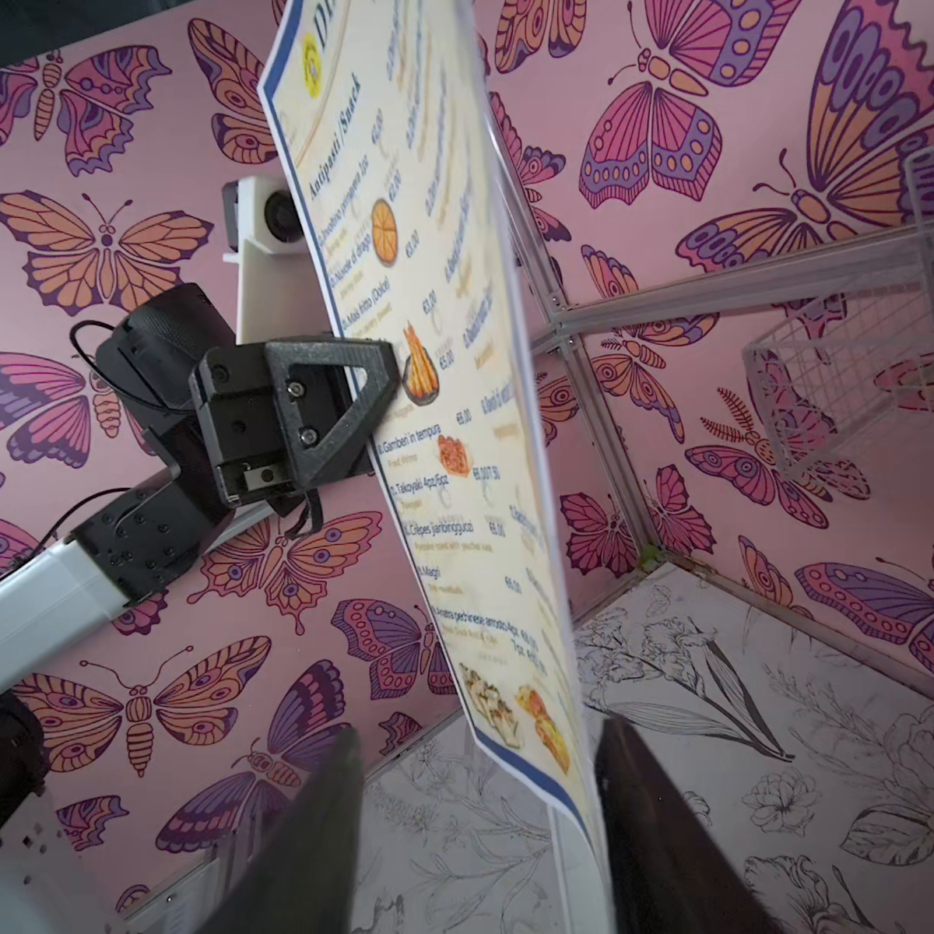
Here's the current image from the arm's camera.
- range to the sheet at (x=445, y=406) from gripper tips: 4.2 inches
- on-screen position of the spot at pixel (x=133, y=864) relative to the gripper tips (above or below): below
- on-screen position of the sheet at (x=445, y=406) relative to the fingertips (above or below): above
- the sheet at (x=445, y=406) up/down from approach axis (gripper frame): up 0.9 inches
